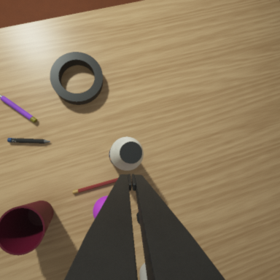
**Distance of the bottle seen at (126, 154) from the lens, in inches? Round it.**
9 inches

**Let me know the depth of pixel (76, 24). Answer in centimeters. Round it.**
41 centimeters

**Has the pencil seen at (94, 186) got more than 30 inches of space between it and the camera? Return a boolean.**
false

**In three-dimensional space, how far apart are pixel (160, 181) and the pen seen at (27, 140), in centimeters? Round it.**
30 centimeters

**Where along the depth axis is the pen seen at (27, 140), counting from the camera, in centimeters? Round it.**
35 centimeters

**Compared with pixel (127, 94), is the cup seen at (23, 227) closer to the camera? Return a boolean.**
true

